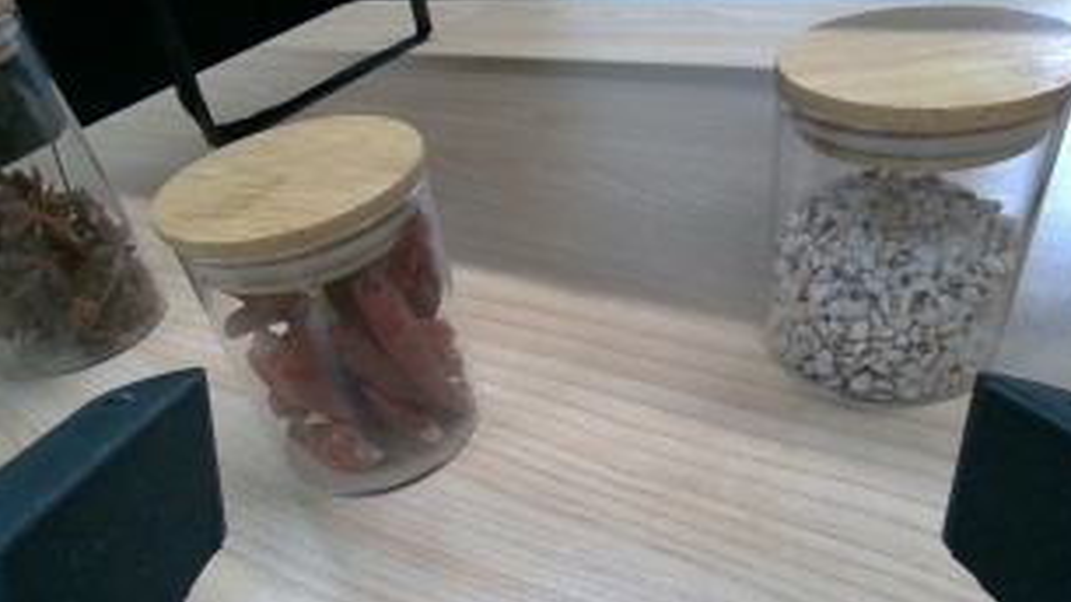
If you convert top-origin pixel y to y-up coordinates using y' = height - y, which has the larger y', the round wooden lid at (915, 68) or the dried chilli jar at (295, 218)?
The round wooden lid
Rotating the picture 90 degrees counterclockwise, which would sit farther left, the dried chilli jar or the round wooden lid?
The round wooden lid
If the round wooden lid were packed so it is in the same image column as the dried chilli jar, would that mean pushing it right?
No
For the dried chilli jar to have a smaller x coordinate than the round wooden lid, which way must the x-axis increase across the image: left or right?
Right
